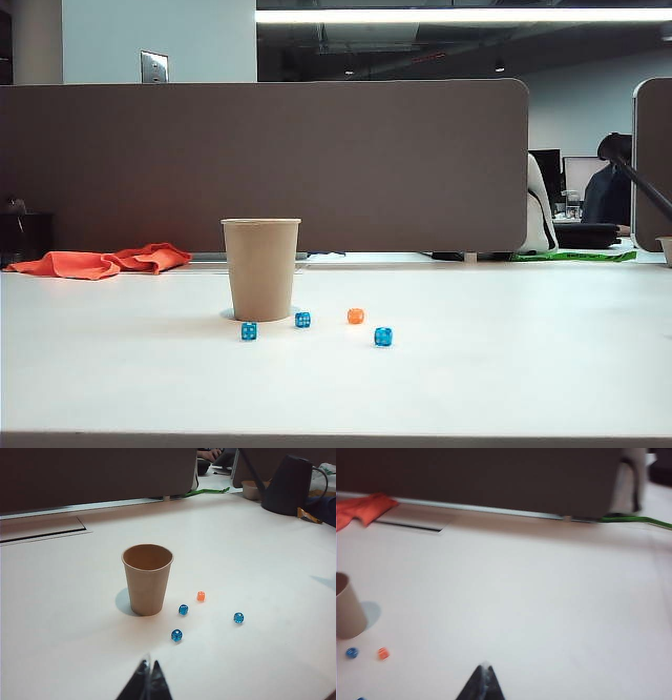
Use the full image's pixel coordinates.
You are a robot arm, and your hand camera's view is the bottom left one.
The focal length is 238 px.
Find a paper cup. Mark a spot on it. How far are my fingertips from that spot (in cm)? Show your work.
Where the fingertips would meet: at (149, 670), depth ≈ 9.5 cm
Paper cup: at (147, 578), depth ≈ 31.6 cm
Forward = object depth - fingertip depth = 31.6 - 9.5 = 22.1 cm
Right of the fingertips ≈ -2.4 cm
Down from the fingertips ≈ -3.3 cm
Straight-line distance = sqrt(forward^2 + right^2 + down^2) = sqrt(22.1^2 + (-2.4)^2 + (-3.3)^2) = 22.5 cm
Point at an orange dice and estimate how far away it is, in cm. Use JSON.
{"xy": [200, 596], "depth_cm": 41.0}
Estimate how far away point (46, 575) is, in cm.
43.8
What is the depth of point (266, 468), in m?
0.991
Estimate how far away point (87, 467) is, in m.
0.651
